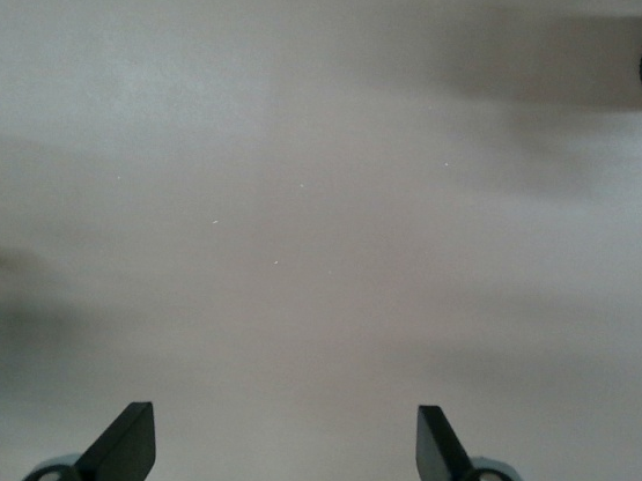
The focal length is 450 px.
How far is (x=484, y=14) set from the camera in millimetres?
496

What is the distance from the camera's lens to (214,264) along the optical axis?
56.3 centimetres

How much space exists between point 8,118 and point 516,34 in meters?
0.609

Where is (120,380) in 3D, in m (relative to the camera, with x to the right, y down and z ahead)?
(-0.272, 0.191, 0.599)

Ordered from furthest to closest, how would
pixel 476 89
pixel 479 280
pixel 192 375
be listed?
pixel 192 375, pixel 479 280, pixel 476 89

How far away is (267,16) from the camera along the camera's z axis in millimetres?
512

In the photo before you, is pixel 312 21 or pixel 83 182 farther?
pixel 83 182

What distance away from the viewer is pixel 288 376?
58.1cm

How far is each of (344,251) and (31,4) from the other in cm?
46.9

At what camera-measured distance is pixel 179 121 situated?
0.538m

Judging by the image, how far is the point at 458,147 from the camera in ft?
1.706

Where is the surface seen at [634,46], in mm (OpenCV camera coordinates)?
(341, -211, 490)

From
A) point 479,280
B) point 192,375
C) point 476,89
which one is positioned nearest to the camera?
point 476,89

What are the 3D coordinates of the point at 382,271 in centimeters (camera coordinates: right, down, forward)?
(7.5, 3.8, 54.9)

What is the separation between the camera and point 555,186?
0.519m

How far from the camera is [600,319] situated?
0.539 meters

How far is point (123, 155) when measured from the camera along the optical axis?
0.549m

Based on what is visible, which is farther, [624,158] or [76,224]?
[76,224]

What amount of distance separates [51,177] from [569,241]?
2.097ft

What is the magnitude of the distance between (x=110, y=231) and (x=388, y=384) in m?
0.405

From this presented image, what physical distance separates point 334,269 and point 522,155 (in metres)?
0.256

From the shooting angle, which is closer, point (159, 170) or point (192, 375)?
point (159, 170)

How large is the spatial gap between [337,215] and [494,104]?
0.219m
